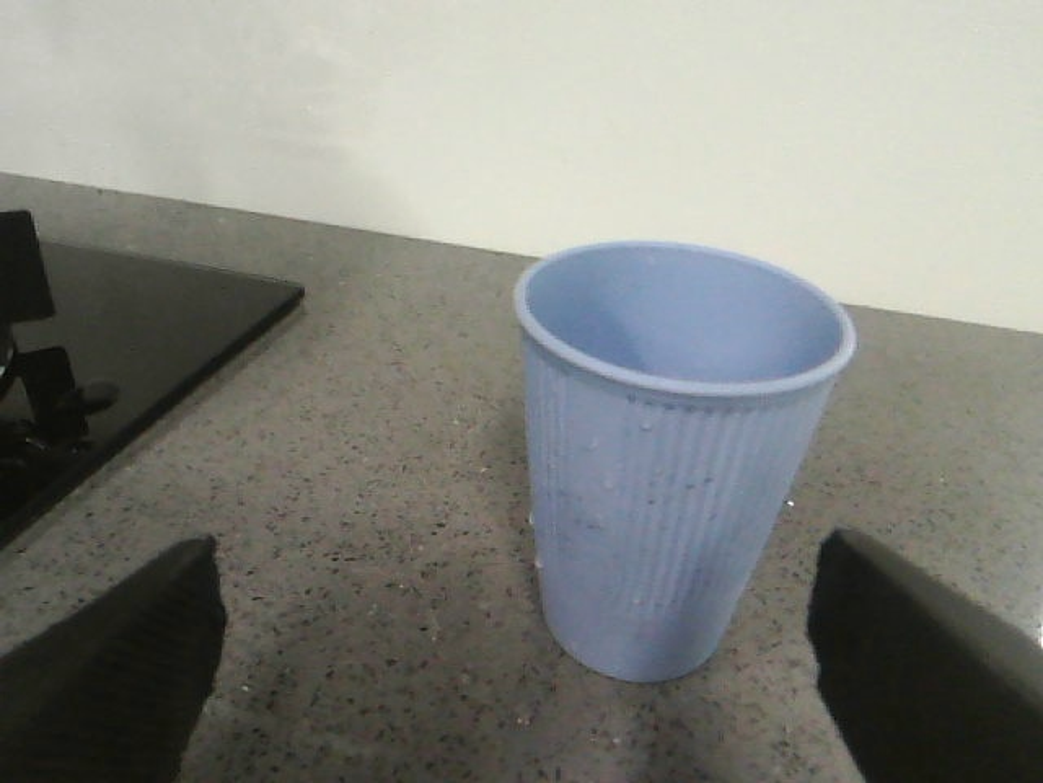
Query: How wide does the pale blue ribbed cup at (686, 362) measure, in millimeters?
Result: Roughly 69 millimeters.
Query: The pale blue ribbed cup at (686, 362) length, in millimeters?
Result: Roughly 119 millimeters.
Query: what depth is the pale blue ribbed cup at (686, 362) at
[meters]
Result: Roughly 0.237 meters.
